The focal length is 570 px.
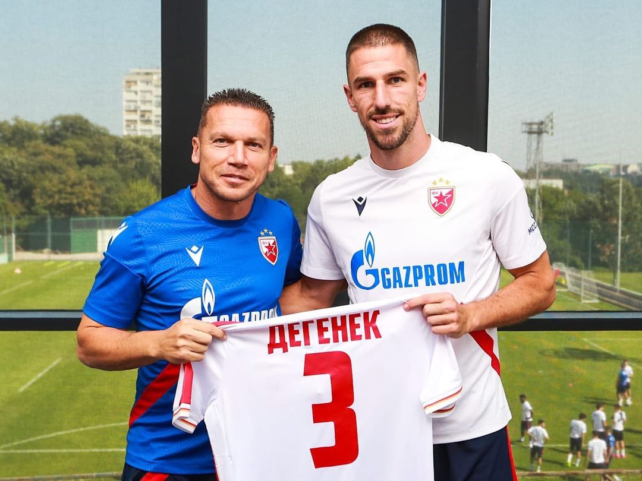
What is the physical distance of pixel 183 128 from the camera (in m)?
1.90

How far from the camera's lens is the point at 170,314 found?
1417 millimetres

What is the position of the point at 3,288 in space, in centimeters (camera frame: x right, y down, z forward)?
(-170, 26, 308)

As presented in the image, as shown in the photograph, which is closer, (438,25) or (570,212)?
(438,25)

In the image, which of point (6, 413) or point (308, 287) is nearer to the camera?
point (308, 287)

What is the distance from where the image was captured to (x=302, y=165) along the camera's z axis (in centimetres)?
213

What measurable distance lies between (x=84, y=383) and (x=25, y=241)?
350 cm

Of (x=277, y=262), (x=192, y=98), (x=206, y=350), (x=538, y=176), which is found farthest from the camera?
(x=538, y=176)

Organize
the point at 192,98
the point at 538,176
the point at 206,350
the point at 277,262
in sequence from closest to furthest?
the point at 206,350
the point at 277,262
the point at 192,98
the point at 538,176

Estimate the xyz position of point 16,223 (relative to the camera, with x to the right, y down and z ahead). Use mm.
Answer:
(-1428, -79, 2691)

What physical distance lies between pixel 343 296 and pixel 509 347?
1280mm

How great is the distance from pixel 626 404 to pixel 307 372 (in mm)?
1830

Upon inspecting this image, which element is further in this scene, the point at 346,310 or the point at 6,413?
the point at 6,413

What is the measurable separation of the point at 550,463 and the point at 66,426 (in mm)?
12271

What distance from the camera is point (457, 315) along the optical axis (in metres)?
1.33

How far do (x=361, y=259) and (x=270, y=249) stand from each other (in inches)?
9.6

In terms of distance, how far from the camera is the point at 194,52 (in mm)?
1879

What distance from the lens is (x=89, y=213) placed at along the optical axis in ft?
8.69

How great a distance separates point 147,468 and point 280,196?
1.10 metres

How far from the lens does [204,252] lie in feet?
4.67

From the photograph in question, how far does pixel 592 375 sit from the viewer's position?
3445mm

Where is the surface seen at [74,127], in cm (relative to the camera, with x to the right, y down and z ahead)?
(-114, -52, 265)

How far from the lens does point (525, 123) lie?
230cm
